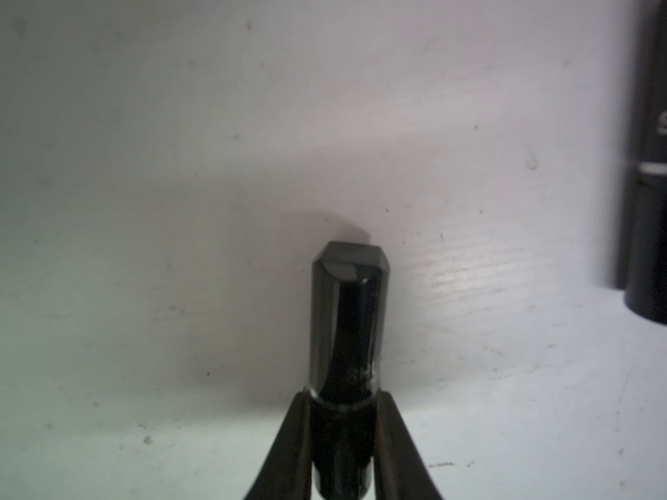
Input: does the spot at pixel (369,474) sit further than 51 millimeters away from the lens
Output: Yes.
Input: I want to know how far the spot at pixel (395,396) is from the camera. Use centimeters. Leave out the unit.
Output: 9.8
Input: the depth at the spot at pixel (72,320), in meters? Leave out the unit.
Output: 0.091
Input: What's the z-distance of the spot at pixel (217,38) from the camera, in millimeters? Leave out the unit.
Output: 65
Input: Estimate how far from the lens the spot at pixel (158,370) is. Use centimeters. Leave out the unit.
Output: 9.6
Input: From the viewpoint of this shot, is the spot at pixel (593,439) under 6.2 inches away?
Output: Yes.
